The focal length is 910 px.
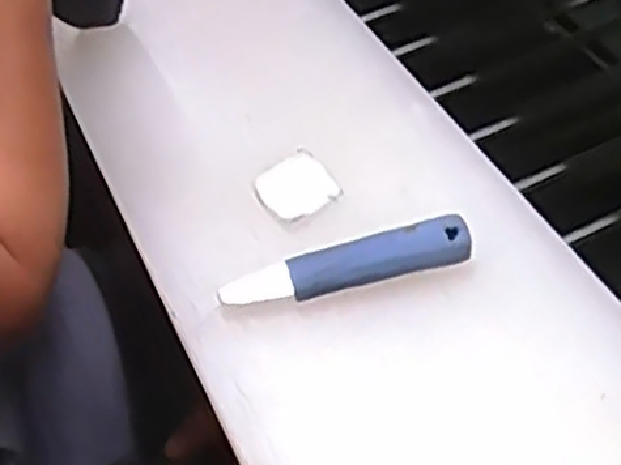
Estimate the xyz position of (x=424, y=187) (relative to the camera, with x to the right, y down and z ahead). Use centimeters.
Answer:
(7.5, -3.0, 60.2)

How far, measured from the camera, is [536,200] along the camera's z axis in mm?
702

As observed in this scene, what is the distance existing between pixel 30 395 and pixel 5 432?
3.4 cm

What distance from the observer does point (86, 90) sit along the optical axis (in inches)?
30.27

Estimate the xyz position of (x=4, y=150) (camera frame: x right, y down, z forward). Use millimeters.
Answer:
(-196, -52, 586)

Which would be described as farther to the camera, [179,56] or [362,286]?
[179,56]

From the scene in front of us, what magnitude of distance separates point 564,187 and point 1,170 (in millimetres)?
410

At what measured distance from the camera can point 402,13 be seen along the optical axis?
2.835 feet

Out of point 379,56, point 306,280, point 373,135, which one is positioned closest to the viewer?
point 306,280

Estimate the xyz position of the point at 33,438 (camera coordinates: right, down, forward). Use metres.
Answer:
(-0.213, 0.158, 0.704)

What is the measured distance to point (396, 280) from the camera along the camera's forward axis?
56.9 cm

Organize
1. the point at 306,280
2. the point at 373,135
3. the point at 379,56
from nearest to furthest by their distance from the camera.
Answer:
1. the point at 306,280
2. the point at 373,135
3. the point at 379,56

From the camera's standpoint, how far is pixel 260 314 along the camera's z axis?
0.56 metres

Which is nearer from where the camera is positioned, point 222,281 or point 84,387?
point 222,281

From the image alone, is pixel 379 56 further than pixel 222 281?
Yes

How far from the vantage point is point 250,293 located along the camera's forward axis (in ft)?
1.84

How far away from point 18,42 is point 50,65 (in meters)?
0.02

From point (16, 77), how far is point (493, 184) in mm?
315

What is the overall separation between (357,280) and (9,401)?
0.30 m

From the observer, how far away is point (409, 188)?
0.61 m

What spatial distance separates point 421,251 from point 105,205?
417mm

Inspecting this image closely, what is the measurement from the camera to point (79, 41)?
0.79 meters

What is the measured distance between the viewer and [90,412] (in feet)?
2.35
